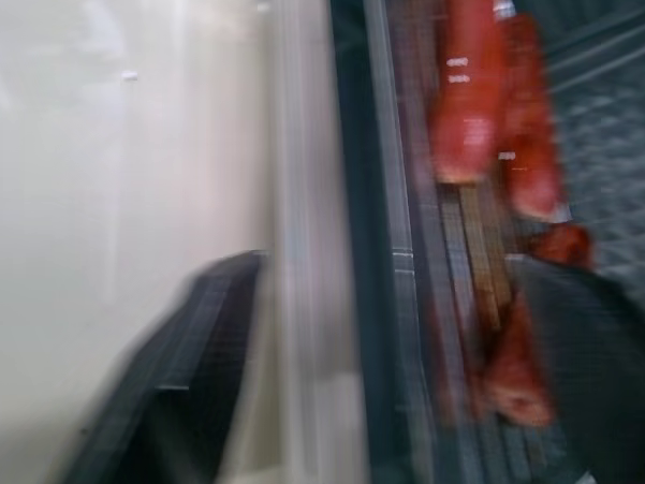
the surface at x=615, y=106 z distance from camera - 10.6 inches
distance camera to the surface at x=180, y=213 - 6.1 inches
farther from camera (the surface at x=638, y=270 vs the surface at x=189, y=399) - The surface at x=638, y=270
